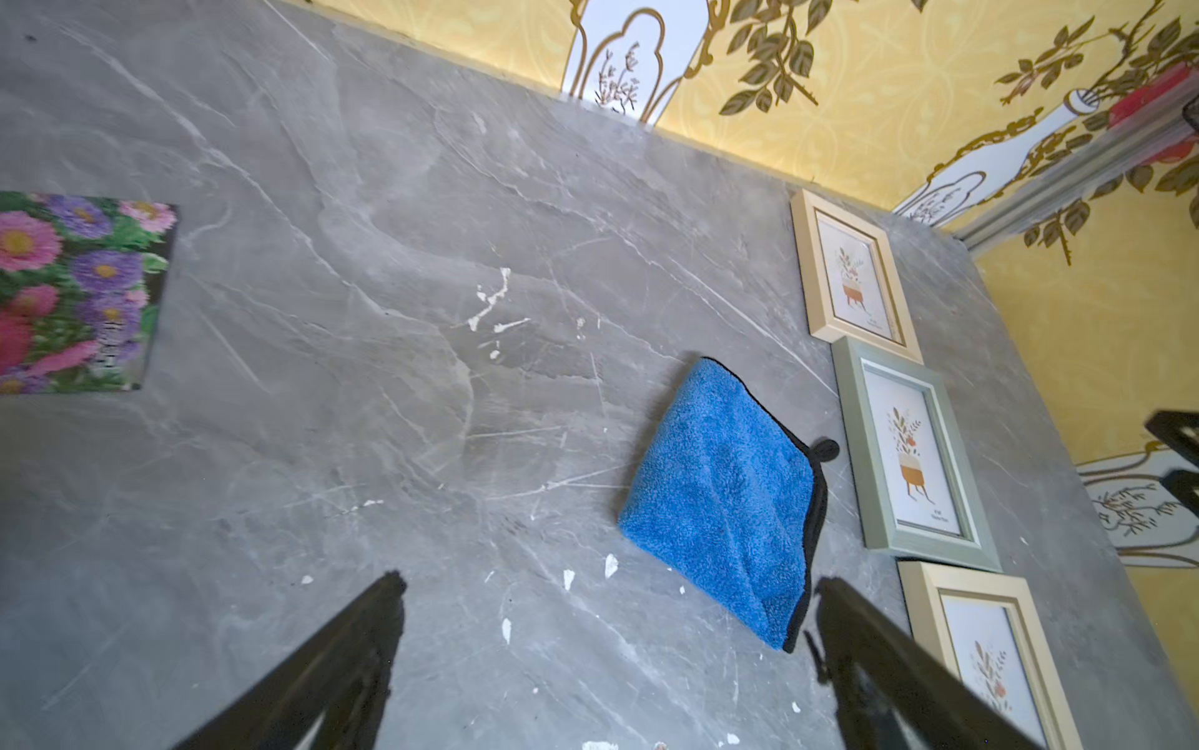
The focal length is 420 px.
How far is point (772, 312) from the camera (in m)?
0.442
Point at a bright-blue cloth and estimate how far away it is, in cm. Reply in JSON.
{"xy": [720, 500], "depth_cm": 29.7}
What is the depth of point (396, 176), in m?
0.336
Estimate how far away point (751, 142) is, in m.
0.534
